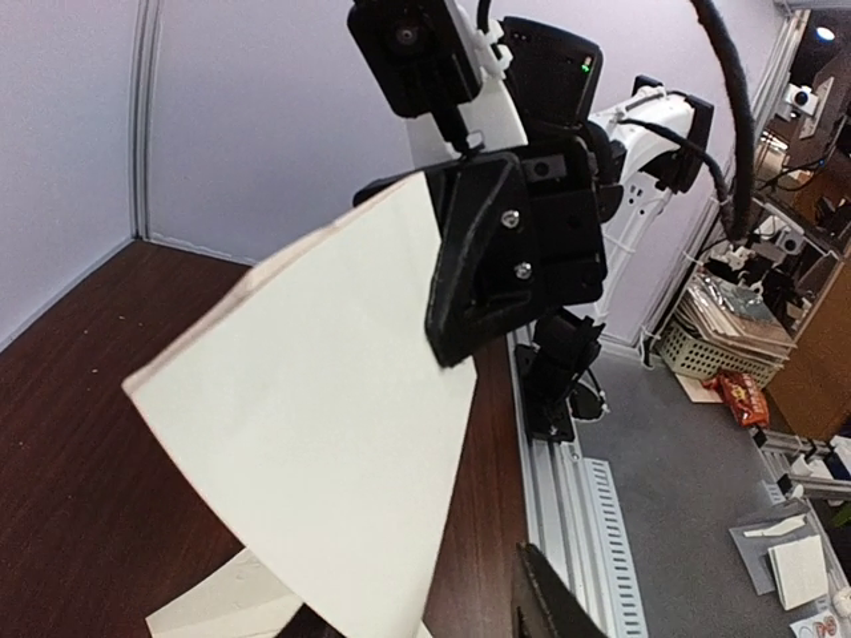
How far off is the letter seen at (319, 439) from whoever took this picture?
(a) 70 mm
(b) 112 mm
a
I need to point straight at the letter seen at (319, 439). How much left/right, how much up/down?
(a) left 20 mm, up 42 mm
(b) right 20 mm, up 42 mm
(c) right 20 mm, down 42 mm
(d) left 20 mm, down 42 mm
a
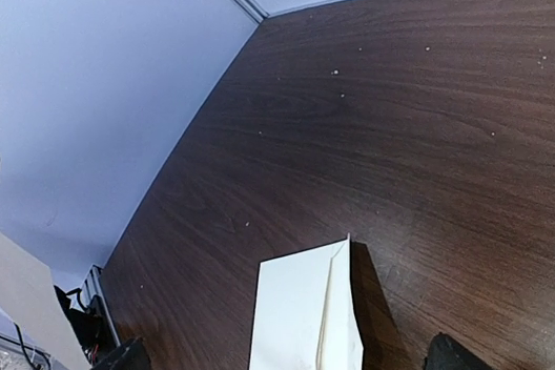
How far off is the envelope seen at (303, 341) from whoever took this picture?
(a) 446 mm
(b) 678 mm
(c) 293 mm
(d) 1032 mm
c
